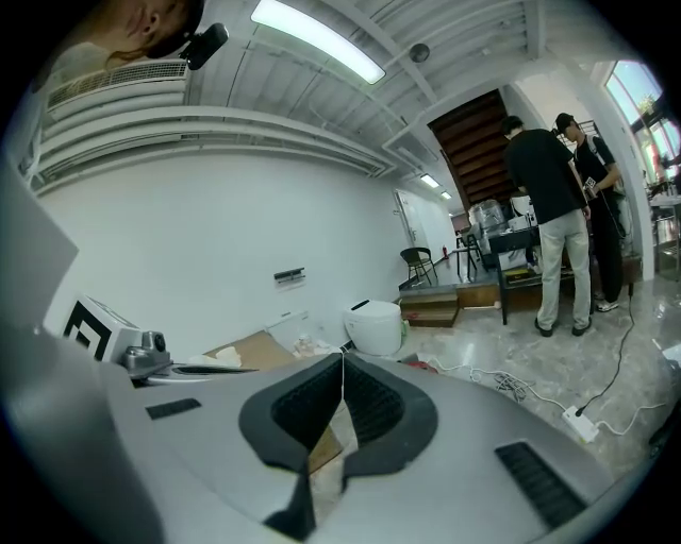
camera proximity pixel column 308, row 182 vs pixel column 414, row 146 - Pixel column 308, row 182.
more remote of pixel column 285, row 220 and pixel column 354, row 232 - Pixel column 354, row 232.
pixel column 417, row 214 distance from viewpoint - 3.91 m.
